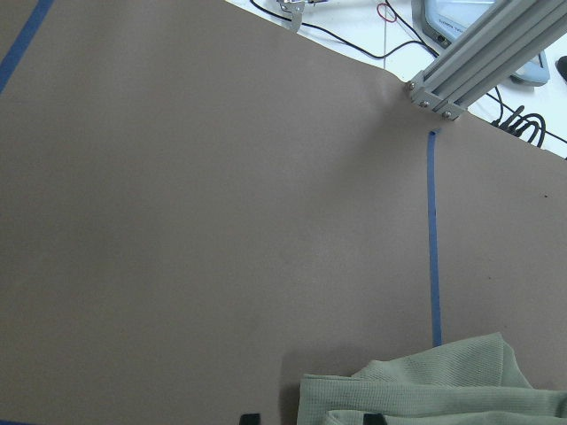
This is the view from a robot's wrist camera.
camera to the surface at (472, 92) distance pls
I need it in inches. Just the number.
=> 17.7
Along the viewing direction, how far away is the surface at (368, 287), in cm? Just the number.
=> 36.2
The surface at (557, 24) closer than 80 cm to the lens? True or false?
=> True.
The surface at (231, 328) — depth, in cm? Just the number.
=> 30.1
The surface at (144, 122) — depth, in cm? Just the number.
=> 33.5
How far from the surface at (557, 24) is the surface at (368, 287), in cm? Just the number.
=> 28.7
